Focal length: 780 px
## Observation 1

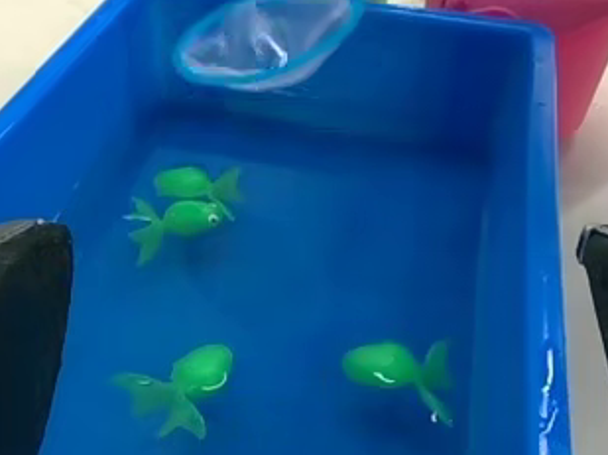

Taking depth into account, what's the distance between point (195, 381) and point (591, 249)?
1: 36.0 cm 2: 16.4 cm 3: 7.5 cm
2
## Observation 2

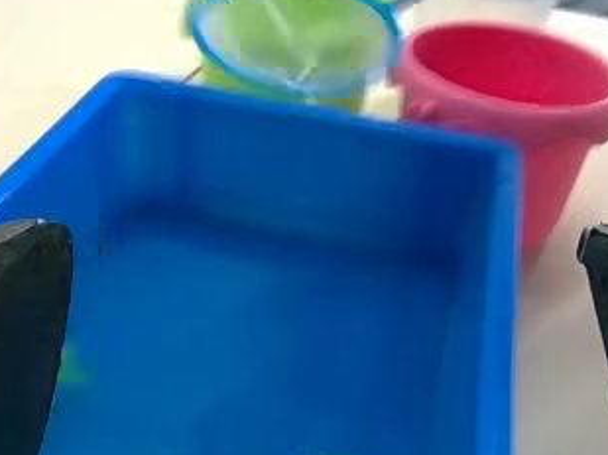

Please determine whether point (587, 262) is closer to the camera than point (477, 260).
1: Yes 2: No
1
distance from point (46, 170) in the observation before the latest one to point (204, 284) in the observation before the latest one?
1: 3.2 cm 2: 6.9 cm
2
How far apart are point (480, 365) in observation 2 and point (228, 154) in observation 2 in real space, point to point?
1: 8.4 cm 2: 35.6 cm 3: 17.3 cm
3
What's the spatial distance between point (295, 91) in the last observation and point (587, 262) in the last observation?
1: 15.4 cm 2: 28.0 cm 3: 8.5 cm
2
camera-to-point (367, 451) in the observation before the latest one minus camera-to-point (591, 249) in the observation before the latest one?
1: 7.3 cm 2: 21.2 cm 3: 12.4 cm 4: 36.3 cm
3
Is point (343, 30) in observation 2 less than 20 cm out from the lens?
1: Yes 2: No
2
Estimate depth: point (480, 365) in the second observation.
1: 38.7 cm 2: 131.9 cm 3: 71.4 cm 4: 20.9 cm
4
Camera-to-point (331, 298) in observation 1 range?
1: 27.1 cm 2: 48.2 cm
1
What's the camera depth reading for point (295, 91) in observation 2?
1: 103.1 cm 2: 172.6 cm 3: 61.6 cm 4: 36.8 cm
4
